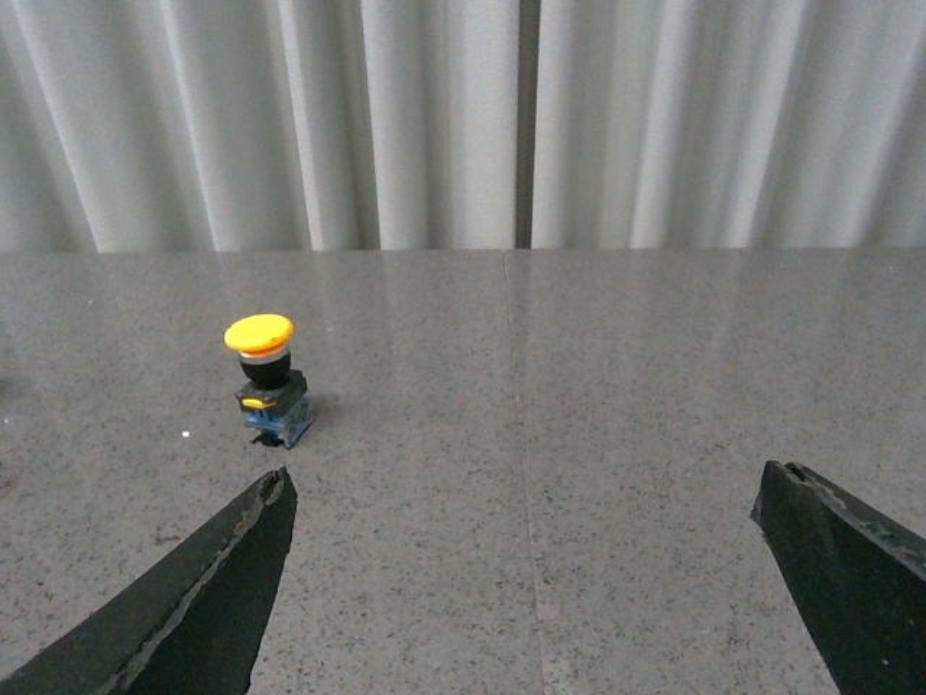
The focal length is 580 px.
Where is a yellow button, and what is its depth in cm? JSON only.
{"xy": [258, 333], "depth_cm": 32.8}
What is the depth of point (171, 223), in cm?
71.0
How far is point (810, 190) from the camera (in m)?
0.66
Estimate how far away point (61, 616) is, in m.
0.26
